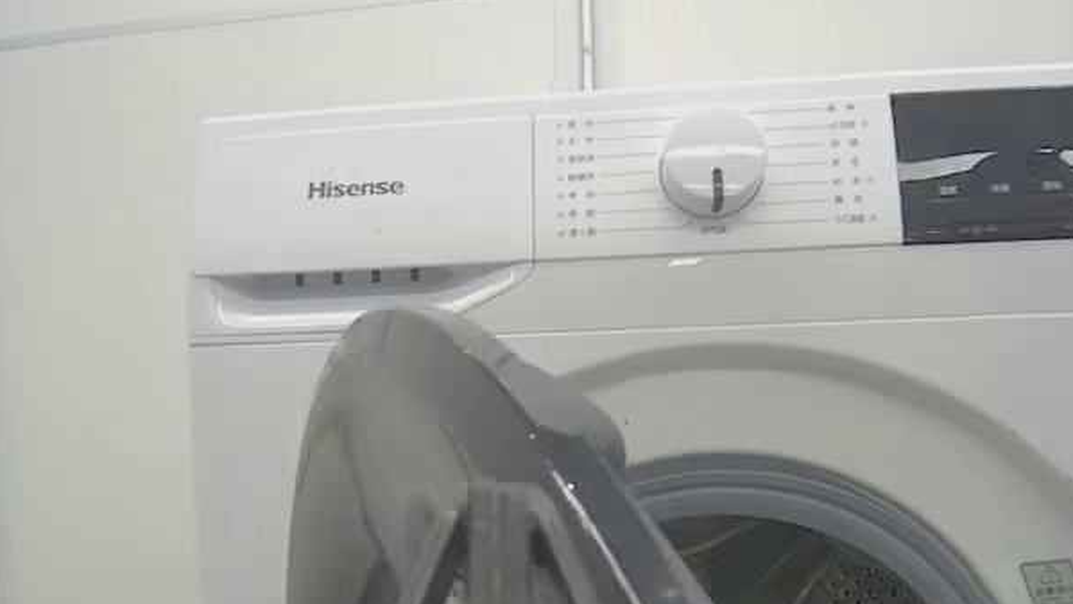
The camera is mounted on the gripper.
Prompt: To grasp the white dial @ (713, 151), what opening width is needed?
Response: roughly 47 mm

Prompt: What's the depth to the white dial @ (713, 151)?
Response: roughly 391 mm

